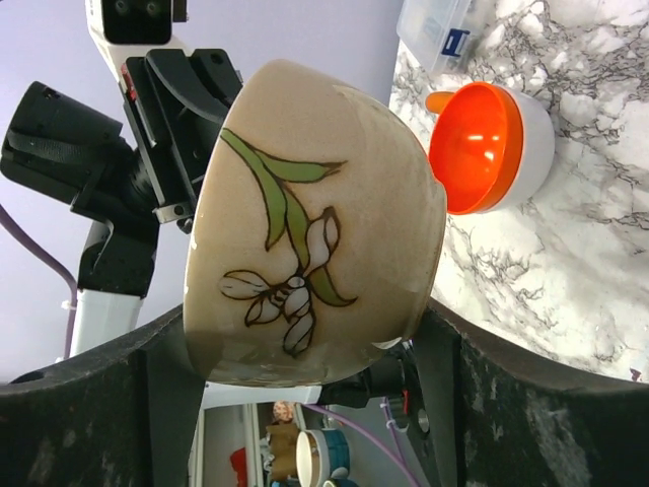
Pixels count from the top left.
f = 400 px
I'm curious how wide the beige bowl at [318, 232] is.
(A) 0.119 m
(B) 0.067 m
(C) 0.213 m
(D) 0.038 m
(B) 0.067 m
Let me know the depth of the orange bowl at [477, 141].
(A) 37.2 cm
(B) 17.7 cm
(A) 37.2 cm
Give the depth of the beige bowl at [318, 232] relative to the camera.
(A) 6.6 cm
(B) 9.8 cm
(B) 9.8 cm
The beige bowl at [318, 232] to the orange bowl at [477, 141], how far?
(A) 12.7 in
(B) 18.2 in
(A) 12.7 in
